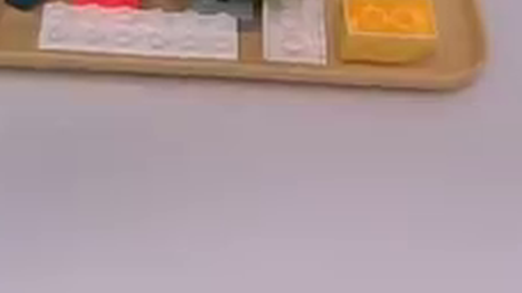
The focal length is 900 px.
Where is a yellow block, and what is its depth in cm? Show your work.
Location: (385, 28)
Edges: (342, 27), (436, 27)
Apparent span = 436 - 342 = 94 px
True span ≈ 4.9 cm
Distance from the camera = focal length * true span / apparent span = 900 * 4.9 / 94 = 46.9 cm
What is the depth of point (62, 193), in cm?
39.8
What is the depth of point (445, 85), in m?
0.465
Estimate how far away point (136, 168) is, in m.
0.411
